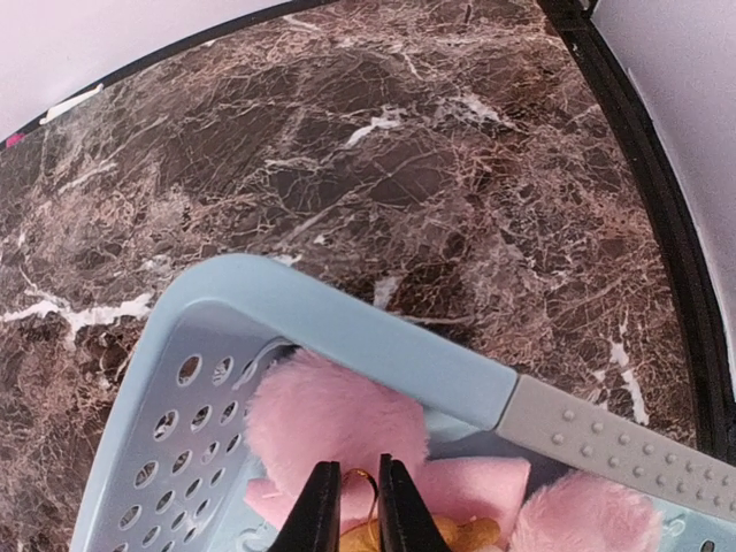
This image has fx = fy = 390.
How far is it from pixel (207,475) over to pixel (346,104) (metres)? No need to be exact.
0.16
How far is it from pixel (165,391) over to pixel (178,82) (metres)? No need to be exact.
0.18
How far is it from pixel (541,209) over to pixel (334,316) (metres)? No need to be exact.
0.12
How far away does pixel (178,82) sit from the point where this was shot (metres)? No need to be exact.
0.18
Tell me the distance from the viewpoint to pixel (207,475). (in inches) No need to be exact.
4
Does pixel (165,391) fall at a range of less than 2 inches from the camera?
No
